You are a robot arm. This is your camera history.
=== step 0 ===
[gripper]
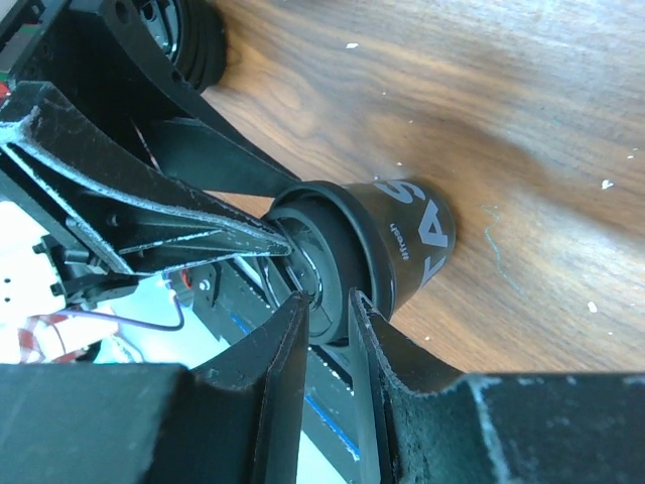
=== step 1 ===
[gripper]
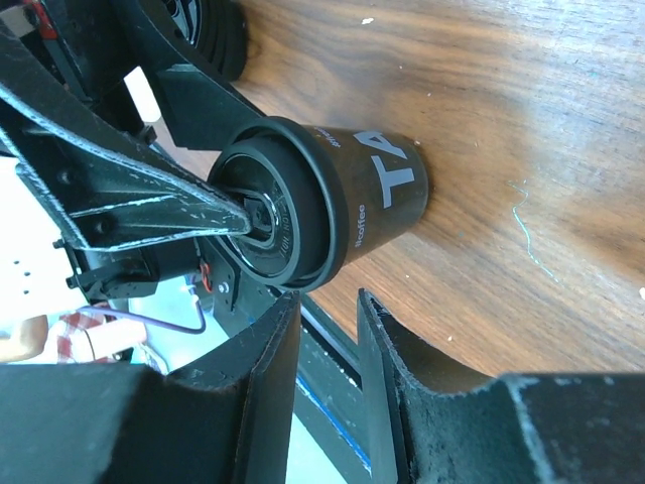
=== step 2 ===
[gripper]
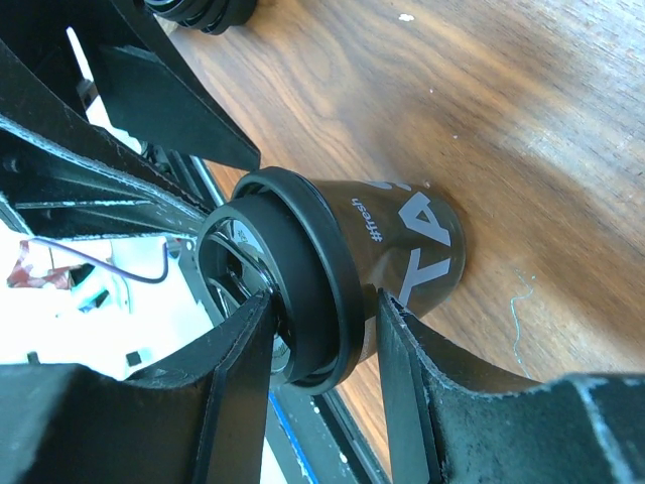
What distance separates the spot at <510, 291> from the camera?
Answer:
0.184 meters.
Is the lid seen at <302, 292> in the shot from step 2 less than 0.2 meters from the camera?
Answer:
Yes.
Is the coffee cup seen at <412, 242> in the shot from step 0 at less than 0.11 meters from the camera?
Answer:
No.
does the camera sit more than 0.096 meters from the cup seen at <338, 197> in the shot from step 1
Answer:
Yes.
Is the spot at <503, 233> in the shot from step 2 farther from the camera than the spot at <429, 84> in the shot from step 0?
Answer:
No.
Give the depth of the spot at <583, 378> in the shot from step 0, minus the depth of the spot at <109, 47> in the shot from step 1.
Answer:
-0.163 meters.
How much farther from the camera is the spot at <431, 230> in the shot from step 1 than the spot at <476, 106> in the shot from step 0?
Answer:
0.033 meters.
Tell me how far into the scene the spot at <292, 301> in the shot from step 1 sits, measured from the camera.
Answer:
0.131 meters.
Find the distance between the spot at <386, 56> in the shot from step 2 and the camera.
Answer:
0.214 meters.
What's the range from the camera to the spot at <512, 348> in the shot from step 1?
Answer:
0.228 meters.
